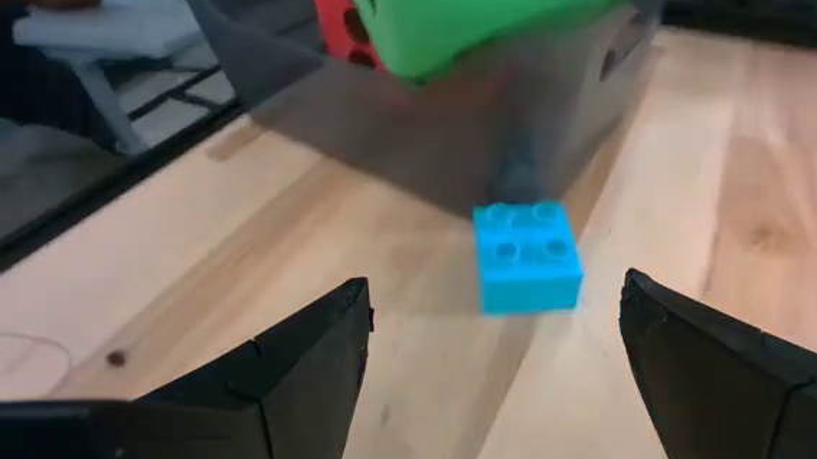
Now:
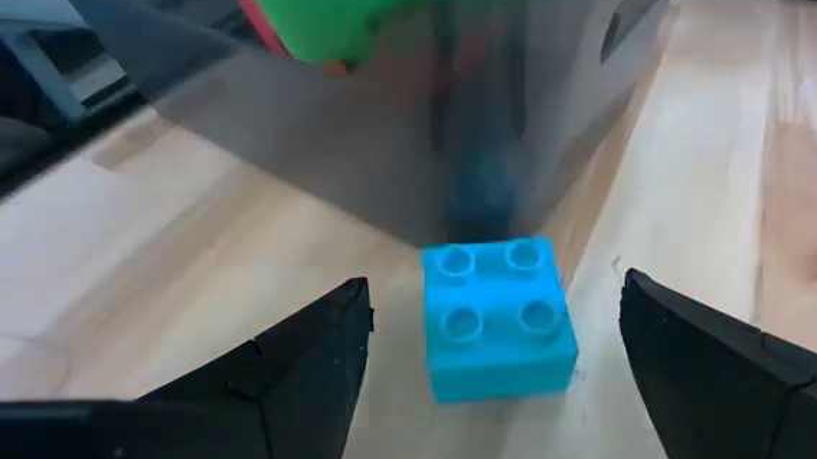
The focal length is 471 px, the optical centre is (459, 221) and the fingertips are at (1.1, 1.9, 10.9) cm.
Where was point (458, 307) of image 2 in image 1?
[503, 242]
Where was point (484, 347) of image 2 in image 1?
[521, 266]
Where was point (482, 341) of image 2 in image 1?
[519, 263]
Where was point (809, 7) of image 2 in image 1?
[768, 49]
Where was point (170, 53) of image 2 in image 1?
[275, 70]
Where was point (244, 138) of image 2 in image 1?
[330, 136]
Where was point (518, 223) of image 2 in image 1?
[540, 196]
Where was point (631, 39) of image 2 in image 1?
[621, 70]
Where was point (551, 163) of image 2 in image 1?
[564, 154]
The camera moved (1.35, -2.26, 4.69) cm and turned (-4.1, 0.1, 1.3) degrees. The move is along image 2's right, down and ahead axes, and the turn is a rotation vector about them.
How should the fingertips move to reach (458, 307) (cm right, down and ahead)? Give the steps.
In image 1: (503, 242)
Lens distortion: small
With the camera's turn undone = (503, 242) rotated by (4.1, -0.1, -1.3) degrees = (502, 207)
Disparity in y = 207 - 307 = -100 px
Pixels from centre = 207 - 221 = -14 px
Depth = (focal length * move down - pixels from centre * move ahead) / disparity = (471 * (-2.26) - (-14) * 4.69) / (-100) = (-1064.46 - (-65.66)) / (-100) = -998.8 / (-100) = 10.0 cm
Right of the camera = (x - centre x) * depth / focal length = (458 - 459) * 10.0 / 471 = 0.0 cm
Down from the camera = (y - centre y) * depth / focal length = (307 - 221) * 10.0 / 471 = 1.8 cm
Offset = (right, down, depth) - fingertips = (0.0, 1.8, 10.0) - (1.1, 1.9, 10.9) = (-1.1, -0.1, -0.9) cm
Would the fingertips close on that exact spot? yes
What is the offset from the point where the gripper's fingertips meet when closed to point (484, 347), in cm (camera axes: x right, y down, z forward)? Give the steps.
In image 1: (521, 266)
Lens distortion: small
With the camera's turn undone = (521, 266) rotated by (4.1, -0.1, -1.3) degrees = (521, 231)
Disparity in y = 231 - 347 = -116 px
Pixels from centre = 231 - 221 = 10 px
Depth = (focal length * move down - pixels from centre * move ahead) / disparity = (471 * (-2.26) - 10 * 4.69) / (-116) = (-1064.46 - 46.9) / (-116) = -1111.36 / (-116) = 9.6 cm
Right of the camera = (x - centre x) * depth / focal length = (484 - 459) * 9.6 / 471 = 0.5 cm
Down from the camera = (y - centre y) * depth / focal length = (347 - 221) * 9.6 / 471 = 2.6 cm
Offset = (right, down, depth) - fingertips = (0.5, 2.6, 9.6) - (1.1, 1.9, 10.9) = (-0.6, 0.7, -1.3) cm
Would the fingertips close on that exact spot? yes
